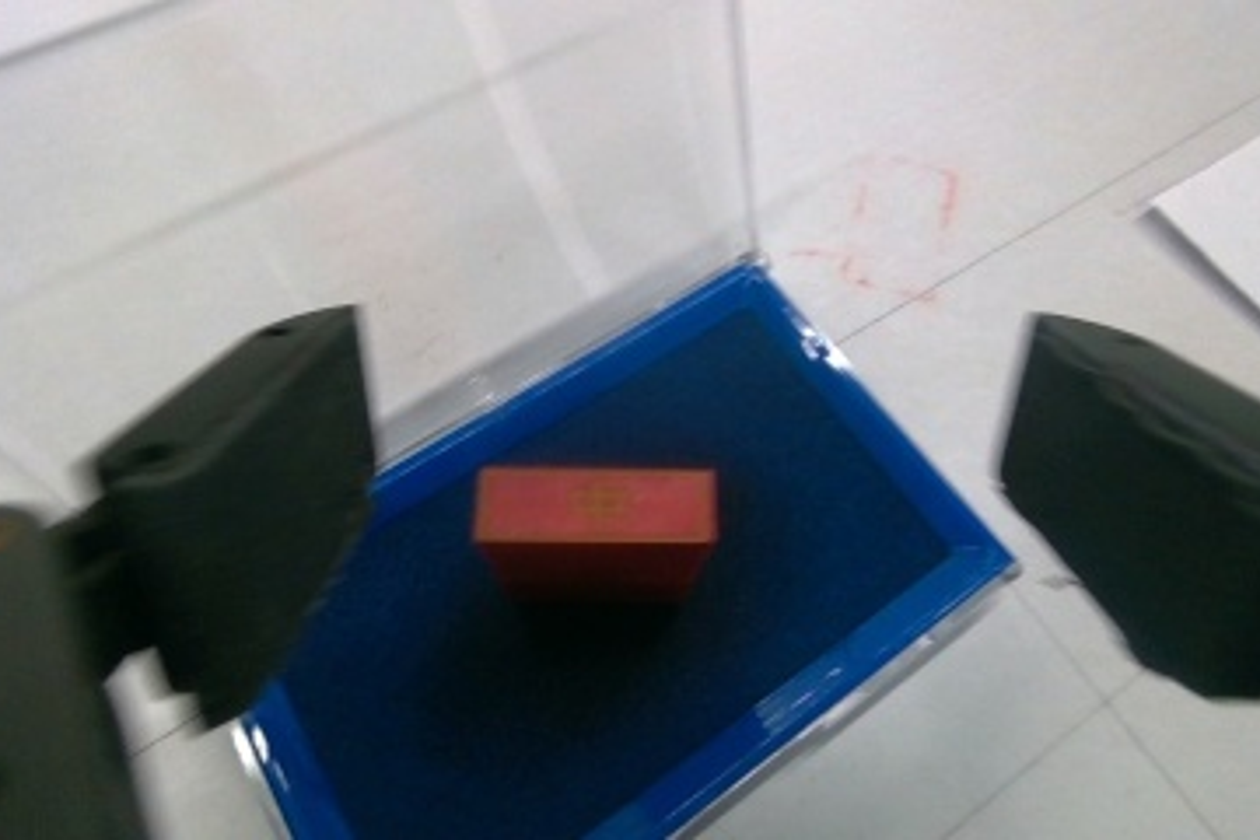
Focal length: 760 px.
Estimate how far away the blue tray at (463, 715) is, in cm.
13.8
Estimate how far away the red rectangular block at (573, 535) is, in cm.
10.4
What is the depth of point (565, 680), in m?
0.134
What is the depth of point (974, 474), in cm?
16.8
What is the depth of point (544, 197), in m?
0.196
